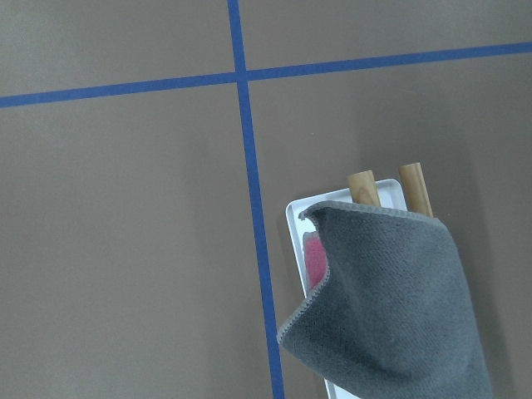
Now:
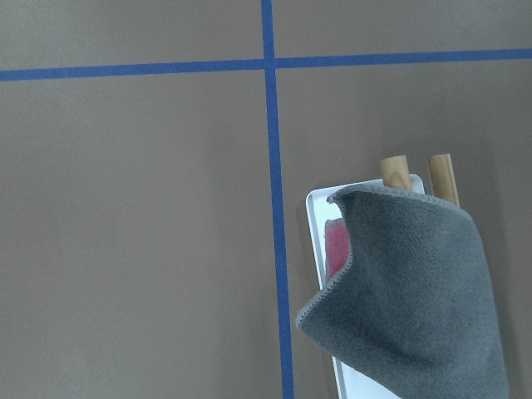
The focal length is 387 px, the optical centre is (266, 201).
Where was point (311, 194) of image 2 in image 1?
[290, 205]
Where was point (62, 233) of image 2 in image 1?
[44, 260]
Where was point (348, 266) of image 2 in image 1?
[326, 279]
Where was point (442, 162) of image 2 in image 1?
[412, 171]
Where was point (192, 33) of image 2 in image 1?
[162, 50]
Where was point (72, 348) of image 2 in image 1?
[61, 374]
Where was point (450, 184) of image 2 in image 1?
[422, 192]
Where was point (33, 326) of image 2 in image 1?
[21, 354]
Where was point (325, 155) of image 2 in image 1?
[302, 164]
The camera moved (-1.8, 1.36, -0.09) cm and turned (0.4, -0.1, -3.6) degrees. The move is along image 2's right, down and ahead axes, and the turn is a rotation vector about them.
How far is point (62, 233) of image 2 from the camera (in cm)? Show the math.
In image 1: (44, 260)
Lens distortion: small
Corrected for the turn = (44, 260) rotated by (-0.4, 0.1, 3.6) degrees = (41, 249)
Parallax in x = 41 - 62 = -21 px
Pixels from centre = 41 - 266 = -225 px
Depth = (focal length * move right - pixels from centre * move ahead) / parallax = (387 * (-1.8) - (-225) * (-0.09)) / (-21) = (-696.6 - 20.25) / (-21) = -716.85 / (-21) = 34.1 cm
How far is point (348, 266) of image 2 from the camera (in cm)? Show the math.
In image 1: (326, 279)
Lens distortion: small
Corrected for the turn = (326, 279) rotated by (-0.4, 0.1, 3.6) degrees = (322, 285)
Parallax in x = 322 - 348 = -26 px
Pixels from centre = 322 - 266 = 56 px
Depth = (focal length * move right - pixels from centre * move ahead) / parallax = (387 * (-1.8) - 56 * (-0.09)) / (-26) = (-696.6 - (-5.04)) / (-26) = -691.56 / (-26) = 26.6 cm
